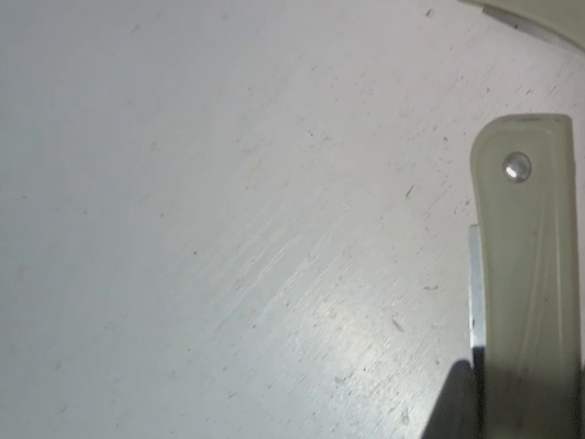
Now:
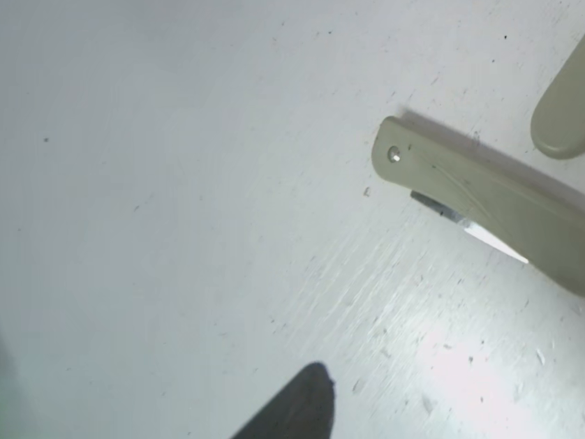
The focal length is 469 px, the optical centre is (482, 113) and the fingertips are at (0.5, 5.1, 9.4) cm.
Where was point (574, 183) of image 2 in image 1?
out of view
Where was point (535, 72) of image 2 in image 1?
out of view
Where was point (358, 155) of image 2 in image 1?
out of view
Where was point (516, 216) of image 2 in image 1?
out of view
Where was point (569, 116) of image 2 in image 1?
out of view
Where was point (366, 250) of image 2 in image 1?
[425, 66]
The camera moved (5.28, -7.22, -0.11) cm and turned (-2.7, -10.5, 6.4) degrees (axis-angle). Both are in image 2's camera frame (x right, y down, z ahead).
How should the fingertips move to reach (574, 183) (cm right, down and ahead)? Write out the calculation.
Match in image 1: out of view, so can't triangulate
Depth ~ 15.4 cm
Right of the camera ~ 3.0 cm
Down from the camera ~ 2.1 cm
From the fingertips = (right, down, depth) - fingertips = (3.0, 2.1, 15.4) - (0.5, 5.1, 9.4) = (2.5, -3.0, 6.0) cm
If I closed now, would that point be between the fingertips? no
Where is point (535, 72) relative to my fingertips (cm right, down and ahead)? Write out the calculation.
Match in image 1: out of view, so can't triangulate
Depth ~ 16.7 cm
Right of the camera ~ 1.9 cm
Down from the camera ~ -1.3 cm
From the fingertips = (right, down, depth) - fingertips = (1.9, -1.3, 16.7) - (0.5, 5.1, 9.4) = (1.4, -6.4, 7.3) cm
If I closed now, would that point be between the fingertips? no
